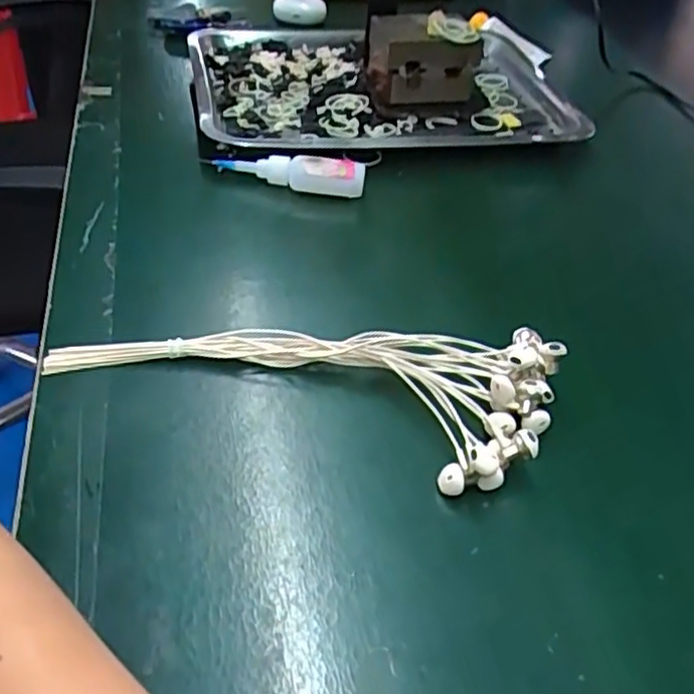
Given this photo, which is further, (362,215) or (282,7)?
(282,7)

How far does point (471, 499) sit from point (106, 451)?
189 millimetres

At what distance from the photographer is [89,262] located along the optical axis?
18.48 inches

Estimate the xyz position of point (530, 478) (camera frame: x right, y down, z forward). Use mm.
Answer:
(95, 68, 363)

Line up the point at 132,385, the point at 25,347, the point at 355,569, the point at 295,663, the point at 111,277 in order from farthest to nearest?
the point at 25,347, the point at 111,277, the point at 132,385, the point at 355,569, the point at 295,663

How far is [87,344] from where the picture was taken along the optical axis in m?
0.401

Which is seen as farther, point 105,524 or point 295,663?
point 105,524

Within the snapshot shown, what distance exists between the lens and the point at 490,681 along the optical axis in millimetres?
290

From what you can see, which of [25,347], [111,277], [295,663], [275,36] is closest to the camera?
[295,663]

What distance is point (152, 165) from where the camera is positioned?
0.641m

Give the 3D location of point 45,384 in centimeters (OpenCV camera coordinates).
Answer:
(-16.8, 2.1, 39.1)

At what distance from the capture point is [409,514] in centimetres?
34.7

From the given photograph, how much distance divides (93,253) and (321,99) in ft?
0.960

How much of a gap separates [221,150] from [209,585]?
0.377m

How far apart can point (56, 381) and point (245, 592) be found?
171 mm

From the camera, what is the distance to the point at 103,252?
476mm

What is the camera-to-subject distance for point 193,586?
1.007 feet

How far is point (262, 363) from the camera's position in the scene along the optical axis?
41.0 cm

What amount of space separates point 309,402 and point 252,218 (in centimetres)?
24.3

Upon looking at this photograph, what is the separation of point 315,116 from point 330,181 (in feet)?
0.407

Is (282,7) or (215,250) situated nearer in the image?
(215,250)

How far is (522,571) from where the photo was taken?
330mm

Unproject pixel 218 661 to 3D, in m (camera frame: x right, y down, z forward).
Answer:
(-0.052, 0.127, 0.285)
